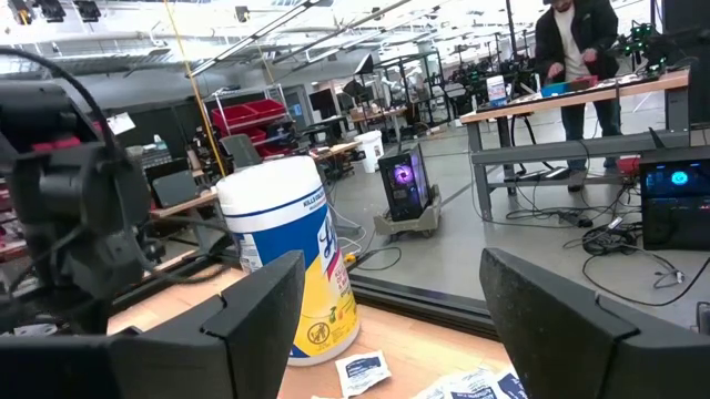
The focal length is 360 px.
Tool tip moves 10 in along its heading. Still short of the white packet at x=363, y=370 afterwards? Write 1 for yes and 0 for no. 0
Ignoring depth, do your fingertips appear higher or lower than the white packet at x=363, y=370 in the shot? higher
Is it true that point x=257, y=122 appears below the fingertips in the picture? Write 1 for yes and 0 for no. 0
